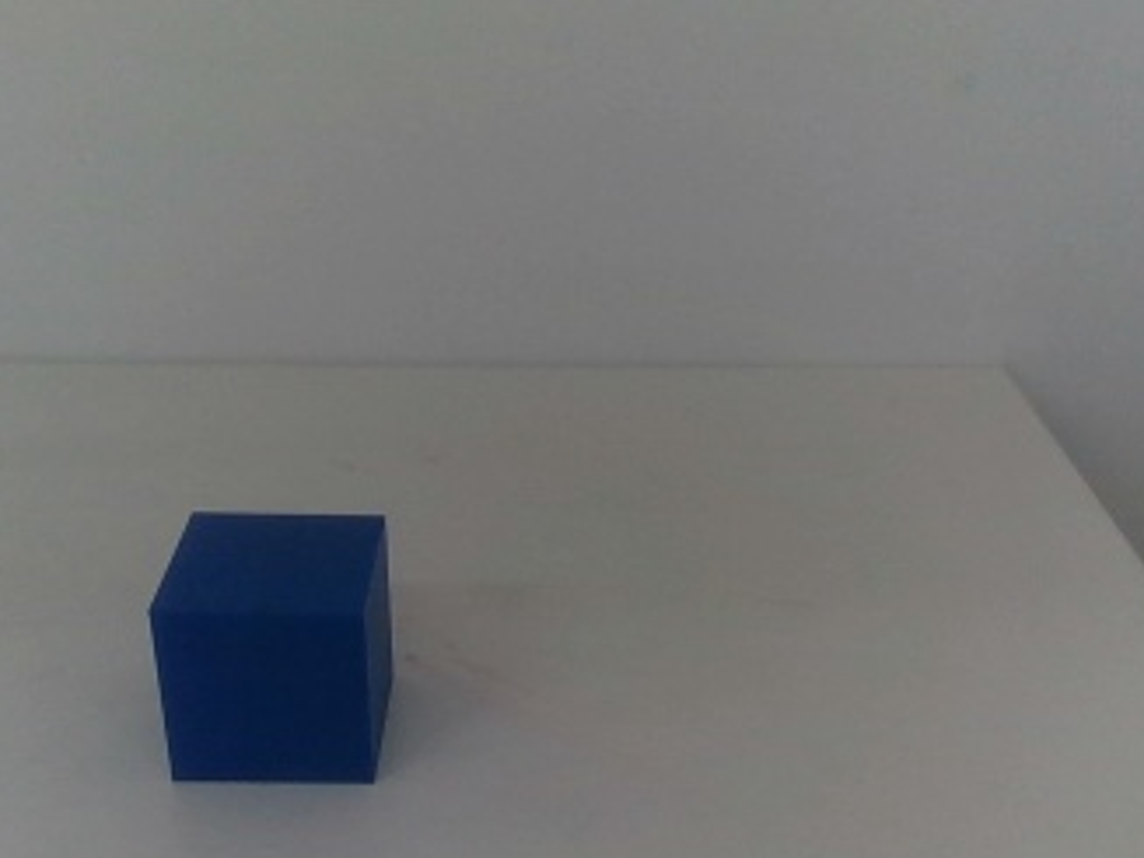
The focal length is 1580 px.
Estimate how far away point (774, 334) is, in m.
0.663
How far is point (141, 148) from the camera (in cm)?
61.7
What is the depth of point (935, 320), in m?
0.663
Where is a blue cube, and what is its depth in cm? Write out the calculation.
Pixel: (271, 649)
Edges: (271, 516), (271, 782)
Size in the image = 782 − 516 = 266 px
True size ≈ 6.9 cm
Depth = focal length × true size ÷ size in the image = 1580 × 6.9 ÷ 266 = 41.0 cm
